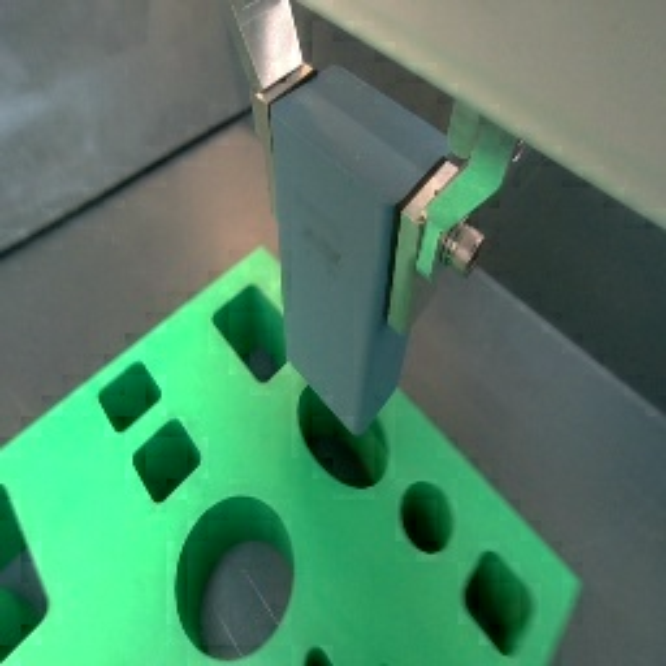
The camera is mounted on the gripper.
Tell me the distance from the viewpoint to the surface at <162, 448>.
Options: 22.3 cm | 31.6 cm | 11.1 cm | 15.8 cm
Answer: 22.3 cm
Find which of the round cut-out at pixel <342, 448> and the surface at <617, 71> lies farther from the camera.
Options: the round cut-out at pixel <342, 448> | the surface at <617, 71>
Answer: the round cut-out at pixel <342, 448>
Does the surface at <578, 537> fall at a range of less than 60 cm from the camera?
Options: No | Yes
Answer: Yes
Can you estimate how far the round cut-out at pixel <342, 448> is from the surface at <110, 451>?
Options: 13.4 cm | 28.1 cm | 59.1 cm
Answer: 13.4 cm
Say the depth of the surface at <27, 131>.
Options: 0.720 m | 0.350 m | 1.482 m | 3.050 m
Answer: 0.350 m
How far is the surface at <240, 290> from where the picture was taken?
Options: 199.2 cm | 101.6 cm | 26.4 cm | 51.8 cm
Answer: 26.4 cm
